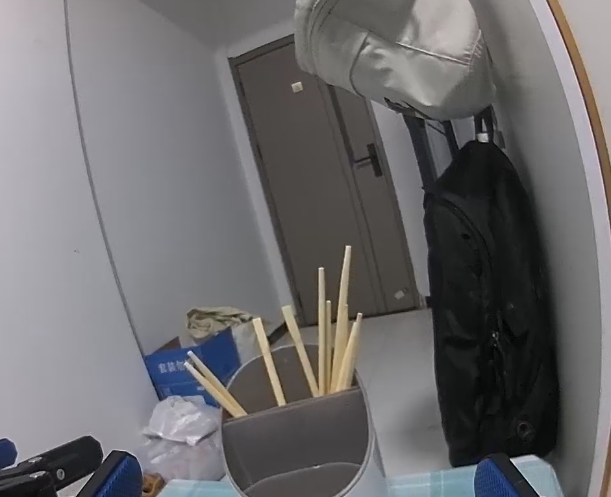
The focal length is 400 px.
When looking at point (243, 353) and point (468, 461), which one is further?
point (243, 353)

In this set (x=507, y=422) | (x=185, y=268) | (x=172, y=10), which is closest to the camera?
(x=507, y=422)

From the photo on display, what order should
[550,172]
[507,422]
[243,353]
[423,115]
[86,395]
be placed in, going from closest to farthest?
1. [550,172]
2. [507,422]
3. [423,115]
4. [86,395]
5. [243,353]

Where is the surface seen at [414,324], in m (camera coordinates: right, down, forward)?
(0.624, 0.420, 2.202)

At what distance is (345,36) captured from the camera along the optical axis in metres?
0.395

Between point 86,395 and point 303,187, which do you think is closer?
point 86,395

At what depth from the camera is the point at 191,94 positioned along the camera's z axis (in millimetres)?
2249

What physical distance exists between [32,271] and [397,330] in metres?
1.814

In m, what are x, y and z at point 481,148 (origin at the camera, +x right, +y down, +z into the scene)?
(0.220, -0.137, 0.470)

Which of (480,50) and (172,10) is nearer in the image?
(480,50)

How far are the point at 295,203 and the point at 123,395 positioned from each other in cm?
174.0

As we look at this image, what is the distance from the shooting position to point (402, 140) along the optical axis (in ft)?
7.857

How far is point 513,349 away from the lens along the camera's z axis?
401 millimetres

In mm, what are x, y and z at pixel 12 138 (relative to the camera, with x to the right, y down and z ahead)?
(-970, -435, 1060)

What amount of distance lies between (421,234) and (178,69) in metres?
1.797

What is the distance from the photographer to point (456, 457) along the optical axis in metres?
0.459

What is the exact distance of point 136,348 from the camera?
4.596ft

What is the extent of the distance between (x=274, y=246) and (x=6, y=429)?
207.5cm

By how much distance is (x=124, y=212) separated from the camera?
1539 millimetres

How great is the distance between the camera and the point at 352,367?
0.275 metres

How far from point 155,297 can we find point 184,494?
4.264 feet

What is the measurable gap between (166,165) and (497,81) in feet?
5.657

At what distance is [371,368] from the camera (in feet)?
5.684
